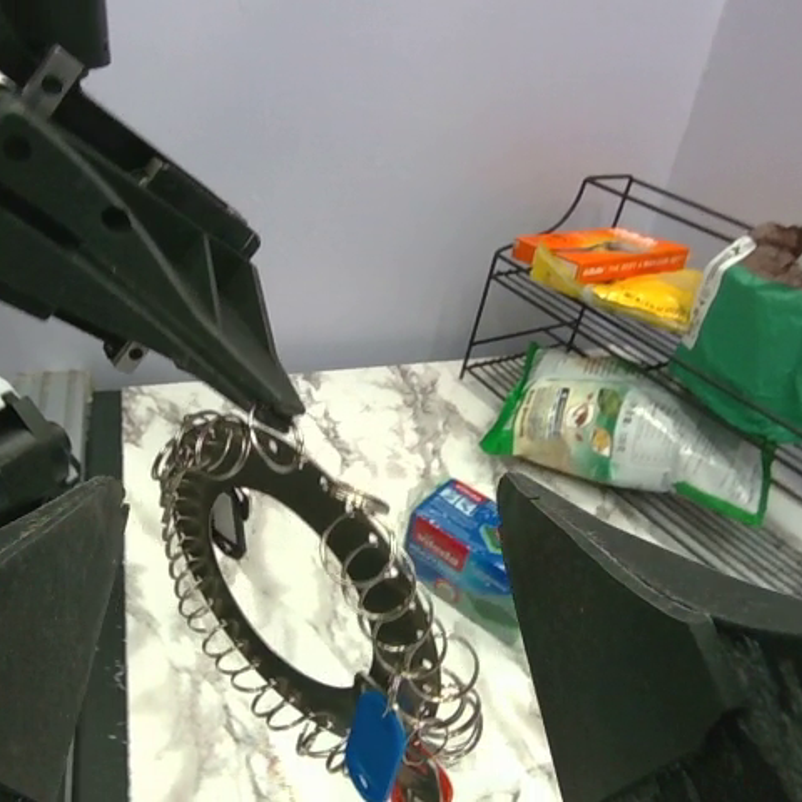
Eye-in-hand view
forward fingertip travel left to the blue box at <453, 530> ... 0.18 metres
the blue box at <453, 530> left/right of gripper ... right
